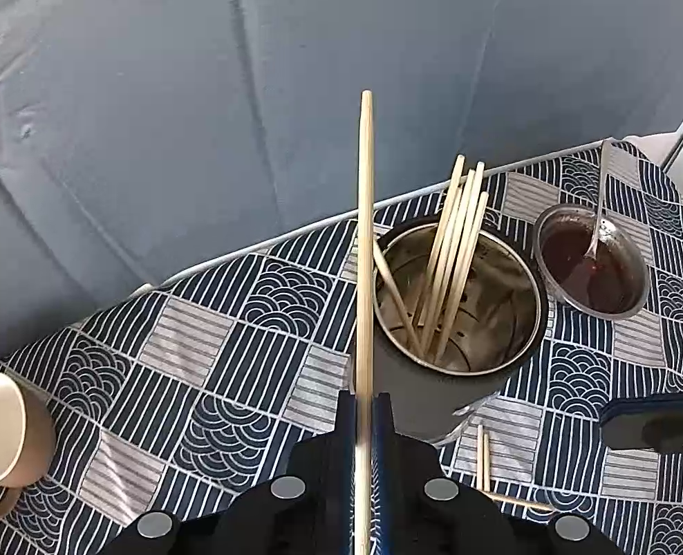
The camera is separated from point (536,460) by 320 millimetres.
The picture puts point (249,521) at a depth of 69 millimetres.
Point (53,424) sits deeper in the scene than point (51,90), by 112 millimetres.
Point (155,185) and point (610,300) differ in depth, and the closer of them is point (155,185).
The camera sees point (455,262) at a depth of 254 millimetres.
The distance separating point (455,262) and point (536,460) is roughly 207 millimetres.
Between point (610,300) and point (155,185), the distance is 449 millimetres.
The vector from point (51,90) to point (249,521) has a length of 266 millimetres.
